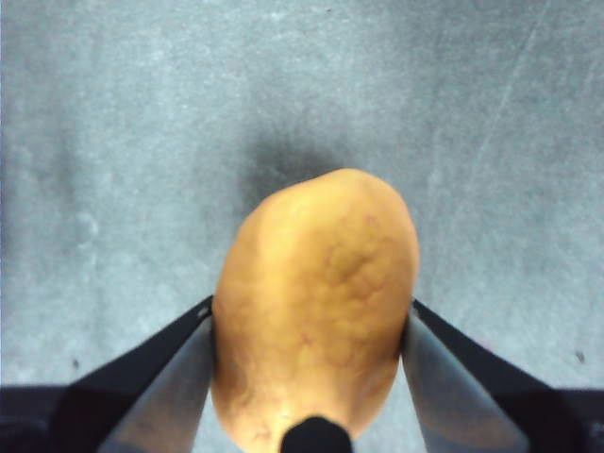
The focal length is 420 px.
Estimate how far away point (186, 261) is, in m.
0.171
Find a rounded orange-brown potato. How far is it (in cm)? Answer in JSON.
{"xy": [313, 294], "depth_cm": 9.8}
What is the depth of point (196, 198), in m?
0.170
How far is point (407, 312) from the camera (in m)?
0.117
